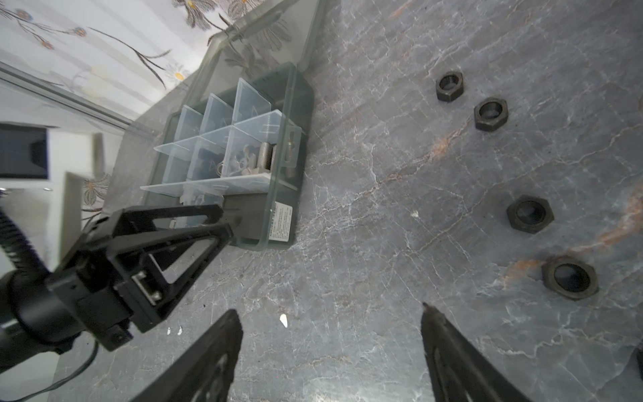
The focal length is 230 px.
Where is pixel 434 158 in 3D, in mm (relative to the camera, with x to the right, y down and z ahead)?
(90, -28, 195)

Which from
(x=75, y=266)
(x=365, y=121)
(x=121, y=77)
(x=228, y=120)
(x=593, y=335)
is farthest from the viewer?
(x=121, y=77)

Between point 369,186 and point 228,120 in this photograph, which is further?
point 228,120

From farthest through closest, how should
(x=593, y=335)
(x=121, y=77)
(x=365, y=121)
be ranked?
(x=121, y=77) → (x=365, y=121) → (x=593, y=335)

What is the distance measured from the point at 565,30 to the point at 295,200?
0.260 meters

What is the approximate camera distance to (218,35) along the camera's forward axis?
496mm

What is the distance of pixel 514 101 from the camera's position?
0.573 ft

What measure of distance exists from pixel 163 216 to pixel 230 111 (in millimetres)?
187

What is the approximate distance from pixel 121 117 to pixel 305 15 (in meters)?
0.726

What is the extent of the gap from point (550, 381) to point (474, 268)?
64 mm

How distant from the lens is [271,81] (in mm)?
286

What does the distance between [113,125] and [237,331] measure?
933mm

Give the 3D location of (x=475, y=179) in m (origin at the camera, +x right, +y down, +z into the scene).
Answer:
(0.111, -0.010, 0.175)

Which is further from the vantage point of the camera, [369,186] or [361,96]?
[361,96]

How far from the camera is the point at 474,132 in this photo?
0.184m

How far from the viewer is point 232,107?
34.8cm

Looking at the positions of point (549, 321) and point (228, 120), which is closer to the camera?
point (549, 321)

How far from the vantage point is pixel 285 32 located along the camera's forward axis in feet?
1.208

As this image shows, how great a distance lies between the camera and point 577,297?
4.93 inches

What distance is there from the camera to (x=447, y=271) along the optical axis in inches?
6.66

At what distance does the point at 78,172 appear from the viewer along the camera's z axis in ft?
0.493

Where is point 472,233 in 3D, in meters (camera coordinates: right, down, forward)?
(0.104, 0.028, 0.167)
